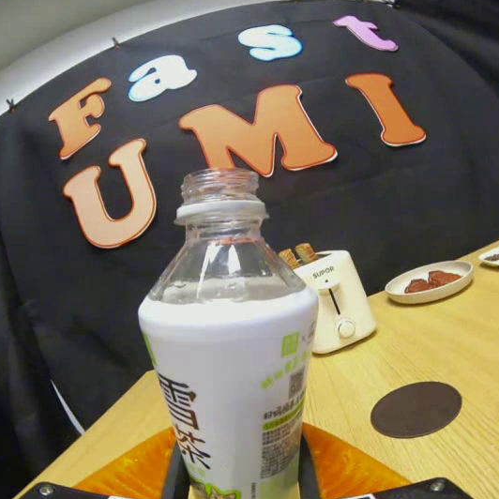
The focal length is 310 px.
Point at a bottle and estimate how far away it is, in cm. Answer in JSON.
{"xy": [231, 368], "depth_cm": 8.1}
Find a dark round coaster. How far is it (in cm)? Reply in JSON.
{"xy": [415, 409], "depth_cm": 23.8}
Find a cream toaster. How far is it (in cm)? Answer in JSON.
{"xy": [340, 300], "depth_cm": 43.4}
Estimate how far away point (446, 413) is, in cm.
21.0
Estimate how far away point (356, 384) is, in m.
0.34
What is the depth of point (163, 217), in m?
0.74
